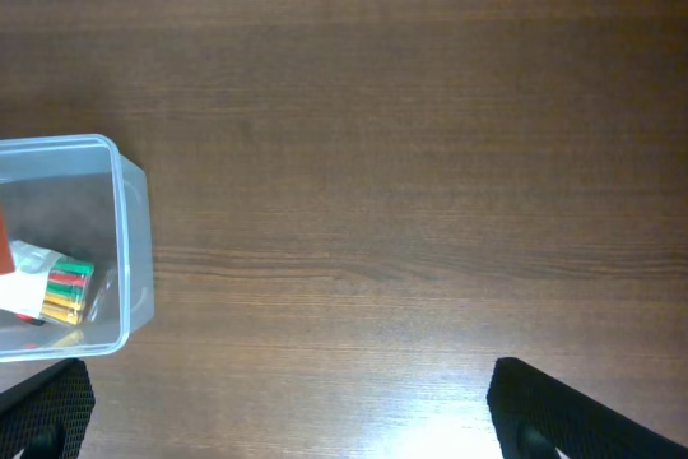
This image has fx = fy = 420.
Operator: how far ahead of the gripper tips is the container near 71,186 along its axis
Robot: 35.5cm
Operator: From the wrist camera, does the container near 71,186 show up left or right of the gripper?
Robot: left
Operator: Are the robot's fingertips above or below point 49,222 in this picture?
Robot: below
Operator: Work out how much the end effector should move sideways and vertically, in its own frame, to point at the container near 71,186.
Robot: left by 23.5cm; down by 7.5cm
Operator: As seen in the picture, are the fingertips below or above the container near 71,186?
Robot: below
